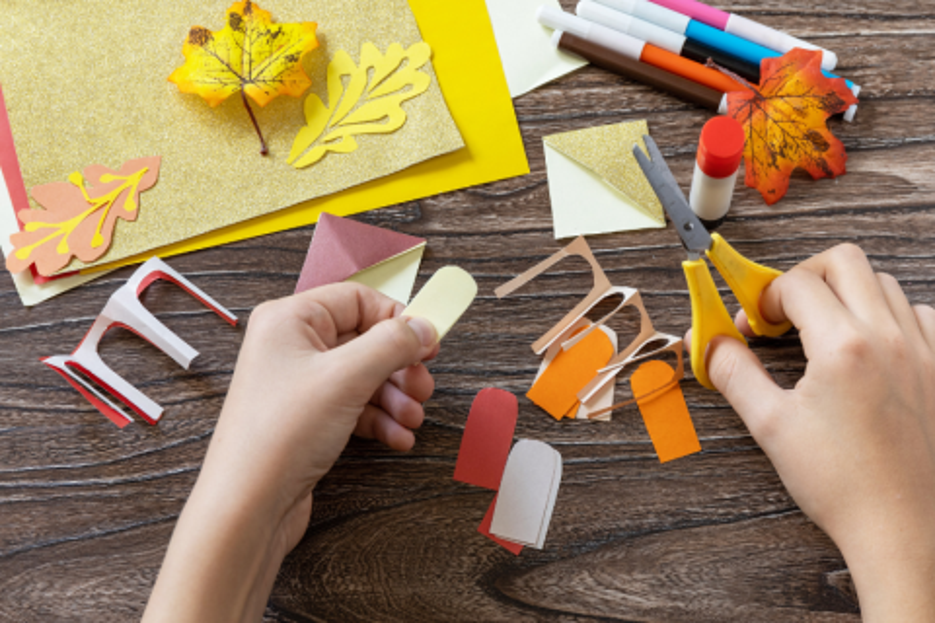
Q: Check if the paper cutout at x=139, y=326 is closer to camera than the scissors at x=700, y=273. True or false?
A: False.
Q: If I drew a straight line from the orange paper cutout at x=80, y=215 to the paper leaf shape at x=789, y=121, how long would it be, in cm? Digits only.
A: 40.5
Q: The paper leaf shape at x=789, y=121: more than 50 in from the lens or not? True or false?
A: False.
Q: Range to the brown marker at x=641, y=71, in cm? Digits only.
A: 51.3
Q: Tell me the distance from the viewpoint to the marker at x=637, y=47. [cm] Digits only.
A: 51.2
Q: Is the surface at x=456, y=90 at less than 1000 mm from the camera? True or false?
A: True.
